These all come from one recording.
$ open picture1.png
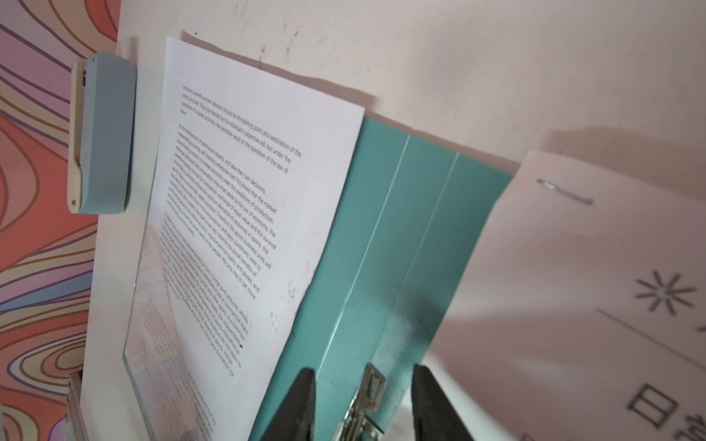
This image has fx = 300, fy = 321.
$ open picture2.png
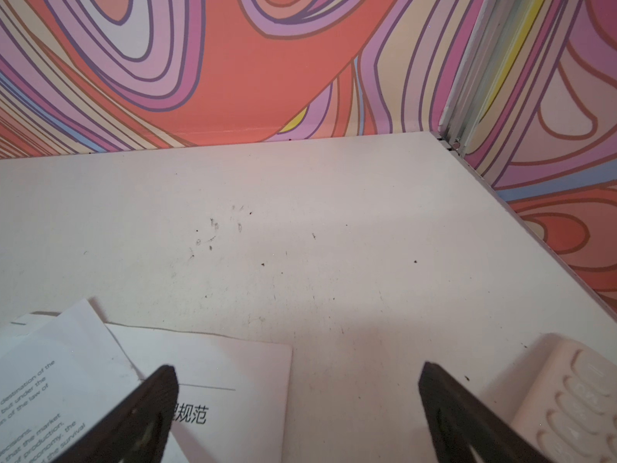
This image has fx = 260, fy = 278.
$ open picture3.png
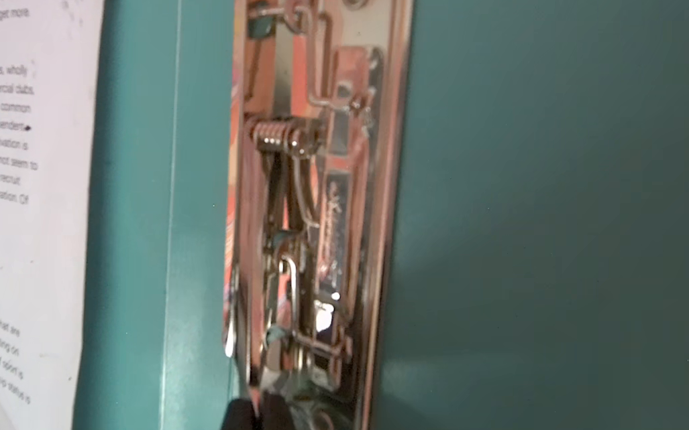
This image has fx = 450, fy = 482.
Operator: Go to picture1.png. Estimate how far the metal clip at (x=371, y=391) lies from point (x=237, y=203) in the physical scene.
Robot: 12.7 cm
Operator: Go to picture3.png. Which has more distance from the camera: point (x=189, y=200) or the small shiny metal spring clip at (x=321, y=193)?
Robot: point (x=189, y=200)
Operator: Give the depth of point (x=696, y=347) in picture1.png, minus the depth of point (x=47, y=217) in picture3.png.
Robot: -5.8 cm
